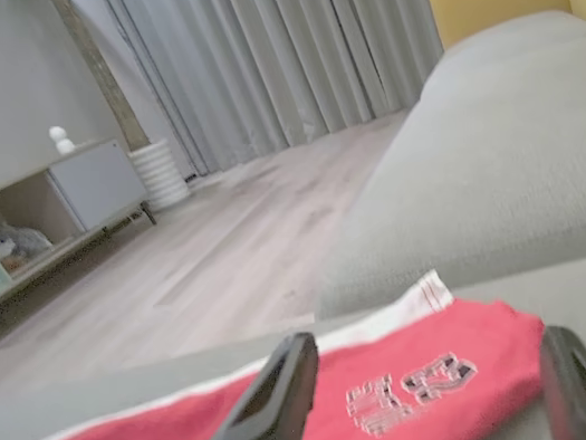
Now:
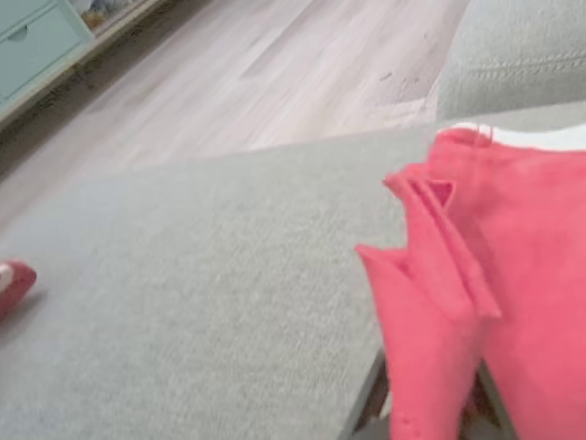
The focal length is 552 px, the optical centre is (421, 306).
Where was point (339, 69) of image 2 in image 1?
[248, 292]
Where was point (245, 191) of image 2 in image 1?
[143, 392]
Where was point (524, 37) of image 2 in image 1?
[369, 261]
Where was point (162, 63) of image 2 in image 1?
[78, 298]
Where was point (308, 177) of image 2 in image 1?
[195, 375]
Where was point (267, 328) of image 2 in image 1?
out of view
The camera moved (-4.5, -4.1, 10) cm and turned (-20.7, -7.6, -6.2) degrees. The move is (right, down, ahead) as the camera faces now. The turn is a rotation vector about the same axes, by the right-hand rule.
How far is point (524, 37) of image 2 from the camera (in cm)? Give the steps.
In image 1: (369, 261)
Lens distortion: small
Corrected for the turn = (369, 261) rotated by (20.7, 7.6, 6.2) degrees = (459, 43)
Shift in x = 459 - 524 = -65 px
Pixels from centre = 459 - 421 = 38 px
Depth = (focal length * move right - pixels from centre * move ahead) / shift = (552 * (-4.5) - 38 * 10) / (-65) = (-2484 - 380) / (-65) = -2864 / (-65) = 44.1 cm
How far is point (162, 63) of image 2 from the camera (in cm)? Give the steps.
In image 1: (78, 298)
Lens distortion: small
Corrected for the turn = (78, 298) rotated by (20.7, 7.6, 6.2) degrees = (163, 62)
Shift in x = 163 - 162 = 1 px, too small to triangulate
Estimated depth ≈ 207.6 cm
